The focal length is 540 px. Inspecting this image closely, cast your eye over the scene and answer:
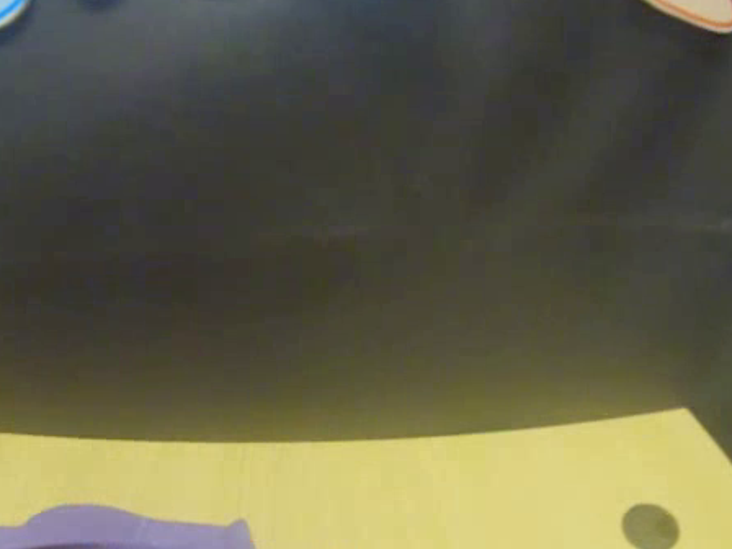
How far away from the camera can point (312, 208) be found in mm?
303

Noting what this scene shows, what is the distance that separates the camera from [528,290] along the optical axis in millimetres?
350

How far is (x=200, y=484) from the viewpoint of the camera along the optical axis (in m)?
0.323

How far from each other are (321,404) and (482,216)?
0.185 meters

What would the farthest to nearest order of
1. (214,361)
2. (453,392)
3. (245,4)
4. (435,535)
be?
(453,392), (214,361), (435,535), (245,4)

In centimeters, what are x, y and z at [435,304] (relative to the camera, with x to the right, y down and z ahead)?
(4.6, 2.1, 34.4)

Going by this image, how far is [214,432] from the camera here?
36.5 centimetres

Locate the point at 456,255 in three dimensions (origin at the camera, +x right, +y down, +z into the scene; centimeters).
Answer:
(5.8, -1.4, 33.1)

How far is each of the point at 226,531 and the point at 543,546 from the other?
212mm

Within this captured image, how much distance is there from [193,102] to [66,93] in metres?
0.078

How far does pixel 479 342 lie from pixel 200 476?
0.224 metres

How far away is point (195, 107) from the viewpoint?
0.269m

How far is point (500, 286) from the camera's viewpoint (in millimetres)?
346

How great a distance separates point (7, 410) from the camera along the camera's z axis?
33.4cm

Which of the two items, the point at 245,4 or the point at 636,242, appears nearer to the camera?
the point at 245,4

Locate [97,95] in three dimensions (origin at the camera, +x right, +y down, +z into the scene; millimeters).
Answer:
(-144, -123, 257)

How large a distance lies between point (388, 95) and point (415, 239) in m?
0.098

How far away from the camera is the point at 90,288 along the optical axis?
0.304m

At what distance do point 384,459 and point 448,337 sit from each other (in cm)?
11.3

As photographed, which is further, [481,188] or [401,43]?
[481,188]

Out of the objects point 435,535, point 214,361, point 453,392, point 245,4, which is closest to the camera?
point 245,4

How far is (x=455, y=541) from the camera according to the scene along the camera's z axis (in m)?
0.296

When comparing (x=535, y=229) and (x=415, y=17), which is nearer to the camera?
(x=415, y=17)
